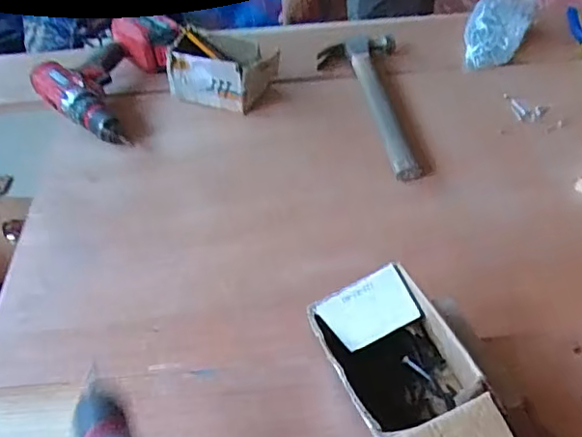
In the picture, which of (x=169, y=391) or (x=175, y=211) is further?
(x=175, y=211)

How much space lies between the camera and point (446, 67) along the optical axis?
871mm

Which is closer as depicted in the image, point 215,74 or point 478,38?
point 215,74

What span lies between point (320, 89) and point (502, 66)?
0.290m

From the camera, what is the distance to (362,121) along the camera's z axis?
0.759 m

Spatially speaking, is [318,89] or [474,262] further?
[318,89]

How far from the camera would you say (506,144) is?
753 millimetres

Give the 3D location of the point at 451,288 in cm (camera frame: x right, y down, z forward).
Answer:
(16.1, 7.1, 57.7)

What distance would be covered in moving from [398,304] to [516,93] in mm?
495

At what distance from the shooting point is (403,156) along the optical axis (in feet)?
2.378

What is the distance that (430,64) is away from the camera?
0.873 m

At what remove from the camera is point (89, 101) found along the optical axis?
29.97 inches

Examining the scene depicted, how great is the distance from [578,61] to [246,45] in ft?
1.658

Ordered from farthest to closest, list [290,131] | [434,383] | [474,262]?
[290,131] > [474,262] > [434,383]

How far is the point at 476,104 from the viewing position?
817 mm

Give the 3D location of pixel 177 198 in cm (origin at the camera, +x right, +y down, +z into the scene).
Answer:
(-13.9, -2.4, 68.3)

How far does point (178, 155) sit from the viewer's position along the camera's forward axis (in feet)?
2.443

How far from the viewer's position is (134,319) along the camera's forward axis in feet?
1.905

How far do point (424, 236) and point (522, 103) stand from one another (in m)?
0.312

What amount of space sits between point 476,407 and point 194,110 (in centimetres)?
57.1

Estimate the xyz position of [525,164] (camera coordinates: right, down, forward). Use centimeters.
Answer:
(29.4, -6.7, 72.3)

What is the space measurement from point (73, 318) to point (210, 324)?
5.64 inches

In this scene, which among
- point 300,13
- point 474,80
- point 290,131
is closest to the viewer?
point 290,131
